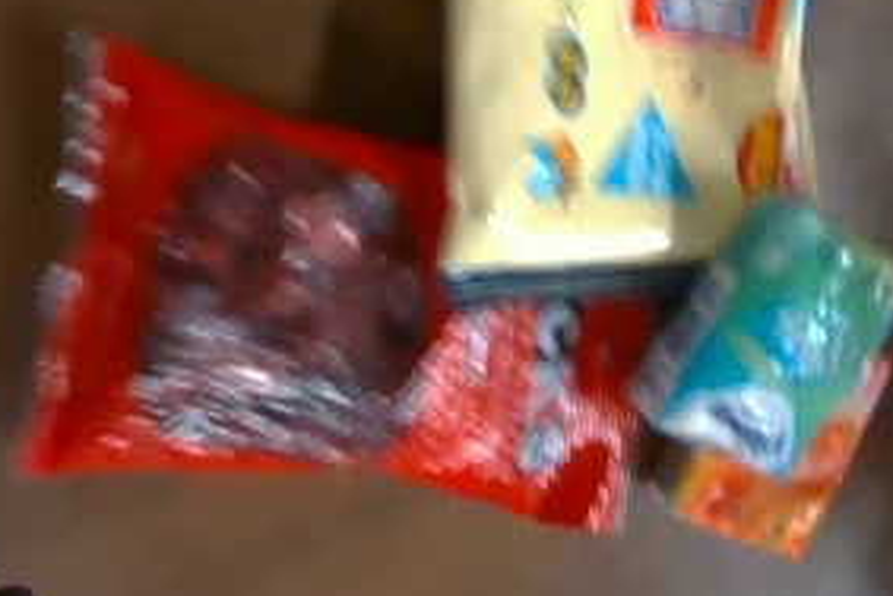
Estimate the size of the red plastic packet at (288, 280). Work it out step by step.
True span ≈ 9.4 cm
Endpoints: (68, 256), (445, 298)
Apparent span = √((445 − 68)² + (298 − 256)²) = 379 px
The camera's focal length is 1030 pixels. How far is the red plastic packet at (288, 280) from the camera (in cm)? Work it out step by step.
Distance = focal length × true span ÷ apparent span = 1030 × 9.4 ÷ 379 = 25.5 cm
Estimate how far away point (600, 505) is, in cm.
31.7
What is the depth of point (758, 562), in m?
0.370
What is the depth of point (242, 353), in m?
0.262
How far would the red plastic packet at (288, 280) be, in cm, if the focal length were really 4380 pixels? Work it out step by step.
Distance = focal length × true span ÷ apparent span = 4380 × 9.4 ÷ 379 = 108.6 cm
